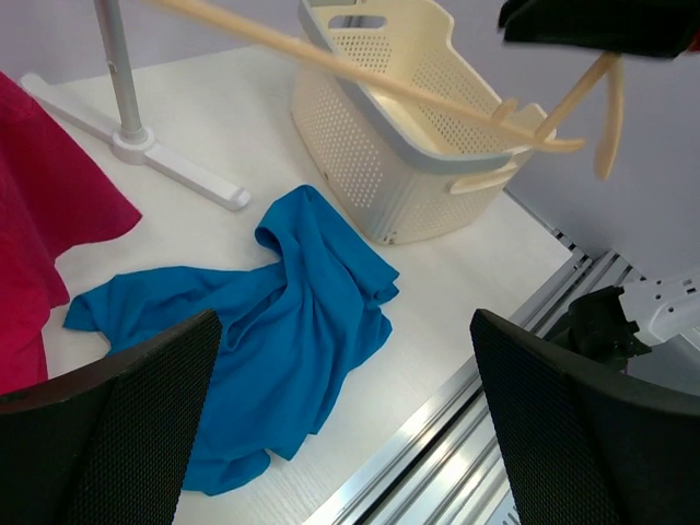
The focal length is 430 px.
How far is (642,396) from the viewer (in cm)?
7.5

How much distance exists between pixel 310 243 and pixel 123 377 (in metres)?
0.451

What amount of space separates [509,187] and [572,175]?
5.26 inches

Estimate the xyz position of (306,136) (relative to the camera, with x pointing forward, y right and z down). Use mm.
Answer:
(689, -73, -211)

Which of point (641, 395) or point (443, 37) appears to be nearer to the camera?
point (641, 395)

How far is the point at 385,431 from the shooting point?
48.7 centimetres

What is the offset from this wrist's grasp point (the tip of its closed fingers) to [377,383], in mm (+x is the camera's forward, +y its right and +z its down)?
(367, 34, 122)

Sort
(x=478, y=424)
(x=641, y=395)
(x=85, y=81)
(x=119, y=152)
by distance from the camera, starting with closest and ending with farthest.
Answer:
(x=641, y=395) < (x=478, y=424) < (x=119, y=152) < (x=85, y=81)

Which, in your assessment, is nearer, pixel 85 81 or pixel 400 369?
pixel 400 369

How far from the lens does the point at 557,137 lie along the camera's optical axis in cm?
76.4

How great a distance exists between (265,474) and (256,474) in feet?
0.059

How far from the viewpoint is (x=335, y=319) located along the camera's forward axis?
484 millimetres

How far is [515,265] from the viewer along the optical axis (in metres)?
0.697

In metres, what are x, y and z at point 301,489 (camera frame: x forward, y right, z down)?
(0.431, -0.051, 0.227)

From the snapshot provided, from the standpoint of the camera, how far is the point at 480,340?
146 mm

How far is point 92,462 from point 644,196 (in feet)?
2.779

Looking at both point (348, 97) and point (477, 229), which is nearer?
point (348, 97)

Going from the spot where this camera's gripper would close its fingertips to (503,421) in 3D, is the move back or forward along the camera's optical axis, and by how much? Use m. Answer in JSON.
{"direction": "back", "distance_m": 0.026}

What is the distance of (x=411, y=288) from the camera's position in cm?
61.0

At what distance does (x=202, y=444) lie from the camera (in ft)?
1.237

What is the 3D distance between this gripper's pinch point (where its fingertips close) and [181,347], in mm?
55

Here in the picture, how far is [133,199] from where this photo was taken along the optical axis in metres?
0.565

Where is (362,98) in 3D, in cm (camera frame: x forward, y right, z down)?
(51.1, 1.3, -20.1)

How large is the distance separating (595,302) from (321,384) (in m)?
0.339

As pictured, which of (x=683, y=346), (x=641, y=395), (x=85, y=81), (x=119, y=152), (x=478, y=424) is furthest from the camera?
(x=683, y=346)

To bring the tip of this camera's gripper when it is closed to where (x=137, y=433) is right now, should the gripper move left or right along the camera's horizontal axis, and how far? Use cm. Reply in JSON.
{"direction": "left", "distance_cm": 4.6}

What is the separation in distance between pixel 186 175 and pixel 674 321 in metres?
0.614
